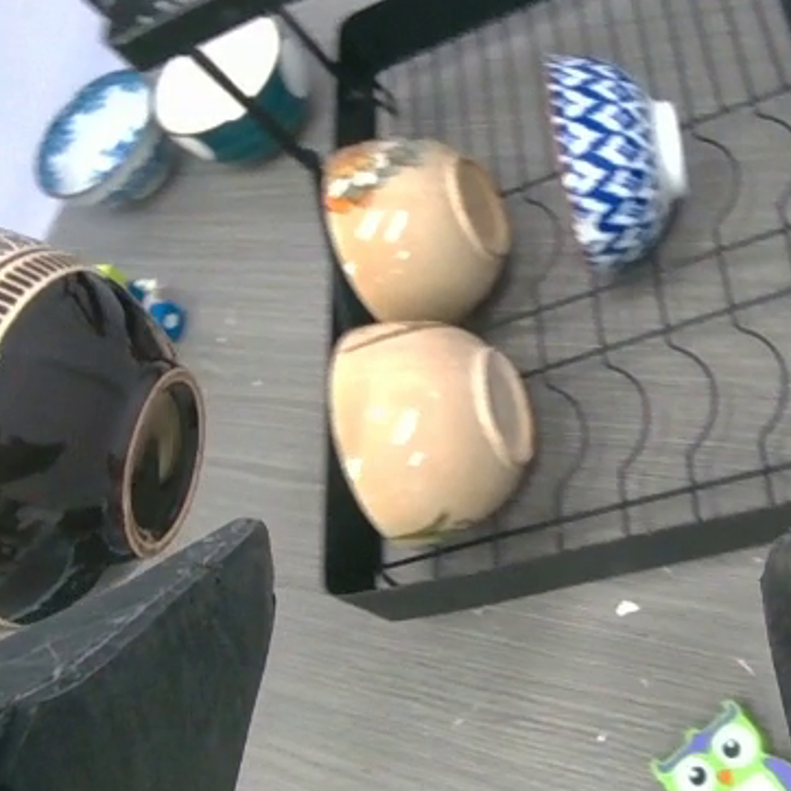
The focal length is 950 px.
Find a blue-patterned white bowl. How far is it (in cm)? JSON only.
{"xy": [612, 125], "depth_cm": 44.8}
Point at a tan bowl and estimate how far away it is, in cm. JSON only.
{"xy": [427, 394], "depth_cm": 42.7}
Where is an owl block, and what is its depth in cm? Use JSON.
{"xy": [735, 787], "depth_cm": 40.1}
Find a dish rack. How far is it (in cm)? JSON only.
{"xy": [728, 416], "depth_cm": 47.4}
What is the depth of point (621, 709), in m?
0.453
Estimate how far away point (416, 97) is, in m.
0.653
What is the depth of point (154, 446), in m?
0.246
